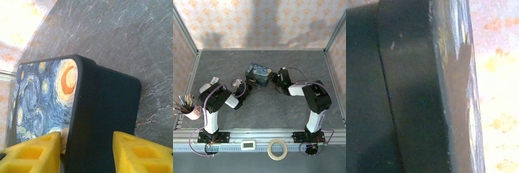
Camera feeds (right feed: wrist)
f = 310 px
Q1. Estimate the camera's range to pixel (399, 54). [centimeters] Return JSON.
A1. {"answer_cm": 7.7}

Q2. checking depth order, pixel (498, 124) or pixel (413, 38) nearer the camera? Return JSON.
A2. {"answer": "pixel (413, 38)"}

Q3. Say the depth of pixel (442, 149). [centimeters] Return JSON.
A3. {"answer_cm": 8.3}

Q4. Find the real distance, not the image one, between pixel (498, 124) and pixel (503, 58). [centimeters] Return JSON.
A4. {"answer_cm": 15.5}

